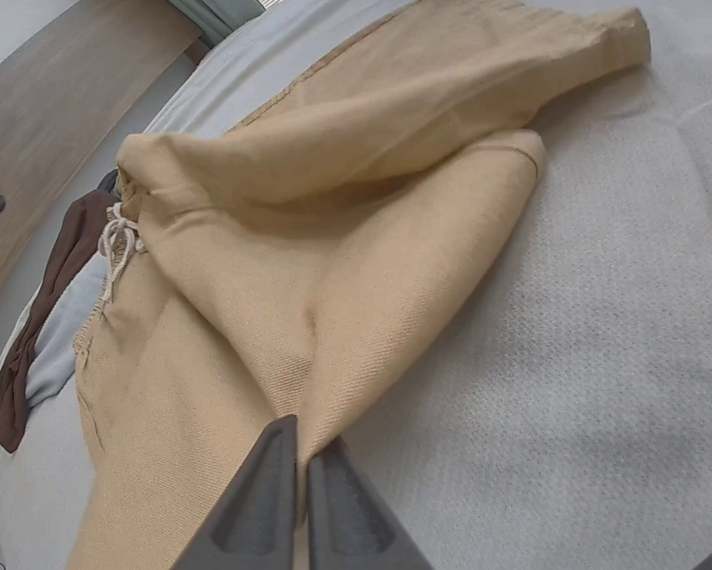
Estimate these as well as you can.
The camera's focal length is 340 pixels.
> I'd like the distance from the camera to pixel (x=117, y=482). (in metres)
0.116 m
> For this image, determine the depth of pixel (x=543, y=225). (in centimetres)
11.8 cm
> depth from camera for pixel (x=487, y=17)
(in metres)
0.189 m
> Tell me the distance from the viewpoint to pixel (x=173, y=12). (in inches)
35.4 in
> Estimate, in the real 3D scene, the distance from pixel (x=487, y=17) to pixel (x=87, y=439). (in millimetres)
430 mm
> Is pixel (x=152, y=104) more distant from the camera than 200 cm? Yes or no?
no
